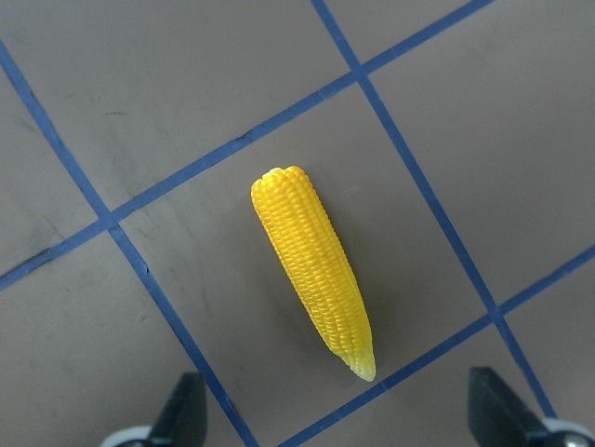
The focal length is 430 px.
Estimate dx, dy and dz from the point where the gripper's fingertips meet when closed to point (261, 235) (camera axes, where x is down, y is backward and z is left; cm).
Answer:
(-4.8, -20.0, 4.5)

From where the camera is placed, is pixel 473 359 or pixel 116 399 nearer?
pixel 116 399

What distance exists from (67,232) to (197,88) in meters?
0.156

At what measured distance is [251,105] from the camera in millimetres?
355

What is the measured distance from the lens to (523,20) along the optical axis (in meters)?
0.372

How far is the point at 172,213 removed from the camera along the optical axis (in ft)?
1.157

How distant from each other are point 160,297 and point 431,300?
231 millimetres

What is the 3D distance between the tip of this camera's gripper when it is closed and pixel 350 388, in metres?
0.230

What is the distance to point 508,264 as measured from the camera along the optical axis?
37.9 centimetres

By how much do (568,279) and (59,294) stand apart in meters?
0.436

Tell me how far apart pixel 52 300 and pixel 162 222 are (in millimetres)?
108

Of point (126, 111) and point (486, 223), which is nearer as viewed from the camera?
point (126, 111)

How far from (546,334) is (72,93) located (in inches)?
17.83

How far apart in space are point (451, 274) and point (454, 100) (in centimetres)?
15.0

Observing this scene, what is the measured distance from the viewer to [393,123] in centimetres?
36.6

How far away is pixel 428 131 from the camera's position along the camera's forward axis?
368 millimetres

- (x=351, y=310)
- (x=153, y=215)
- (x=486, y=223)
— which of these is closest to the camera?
(x=351, y=310)

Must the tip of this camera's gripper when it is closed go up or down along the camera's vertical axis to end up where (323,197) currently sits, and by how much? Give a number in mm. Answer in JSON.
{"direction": "up", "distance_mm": 79}

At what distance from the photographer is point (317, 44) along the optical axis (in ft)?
1.173

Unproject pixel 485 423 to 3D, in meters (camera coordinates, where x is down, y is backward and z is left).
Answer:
(0.061, -0.131, -0.056)

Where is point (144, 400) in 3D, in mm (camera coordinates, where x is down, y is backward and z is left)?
(148, -356, 130)

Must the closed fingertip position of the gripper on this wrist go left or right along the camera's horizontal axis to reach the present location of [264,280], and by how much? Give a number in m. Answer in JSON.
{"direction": "left", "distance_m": 0.043}

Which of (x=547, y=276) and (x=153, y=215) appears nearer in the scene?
(x=153, y=215)

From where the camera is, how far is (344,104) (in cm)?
36.2

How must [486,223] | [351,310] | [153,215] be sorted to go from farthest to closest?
1. [486,223]
2. [153,215]
3. [351,310]

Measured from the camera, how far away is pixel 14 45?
0.337m

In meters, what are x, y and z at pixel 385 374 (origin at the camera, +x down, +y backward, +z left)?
(0.132, -0.374, -0.073)
